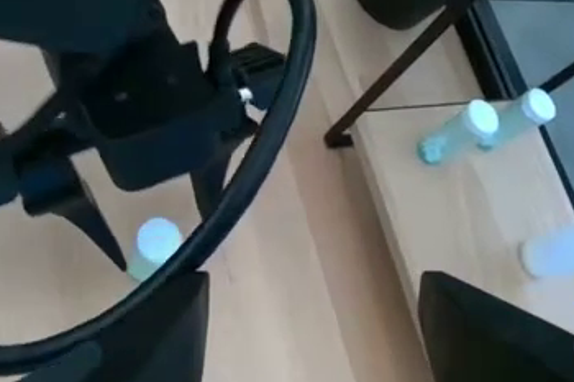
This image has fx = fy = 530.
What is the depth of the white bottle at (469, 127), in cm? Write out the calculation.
Real span ≈ 6.3 cm
Endpoints: (427, 161), (494, 108)
Apparent span = √((494 - 427)² + (161 - 108)²) = 85 px
Depth = focal length · real span / apparent span = 530 · 6.3 / 85 = 39.3 cm
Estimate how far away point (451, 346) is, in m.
0.090
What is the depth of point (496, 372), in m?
0.077
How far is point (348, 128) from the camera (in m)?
0.436
